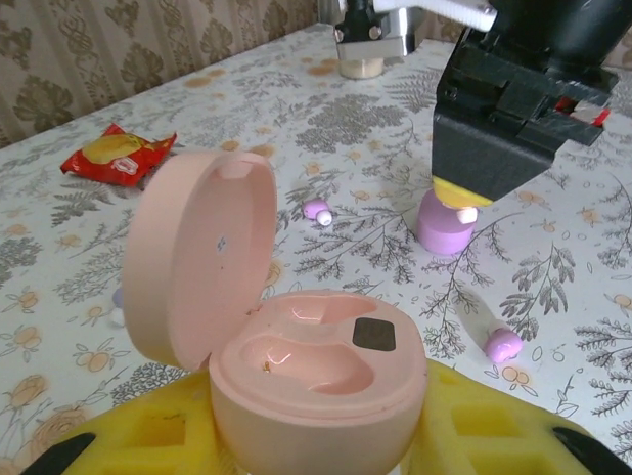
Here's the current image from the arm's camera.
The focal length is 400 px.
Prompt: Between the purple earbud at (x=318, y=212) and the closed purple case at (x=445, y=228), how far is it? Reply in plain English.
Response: distance from the closed purple case at (x=445, y=228) to the purple earbud at (x=318, y=212) is roughly 3.9 inches

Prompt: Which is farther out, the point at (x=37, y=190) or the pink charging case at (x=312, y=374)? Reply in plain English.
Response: In this photo, of the point at (x=37, y=190) and the pink charging case at (x=312, y=374), the more distant one is the point at (x=37, y=190).

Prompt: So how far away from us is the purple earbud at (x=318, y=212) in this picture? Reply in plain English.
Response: The purple earbud at (x=318, y=212) has a depth from the camera of 12.6 inches.

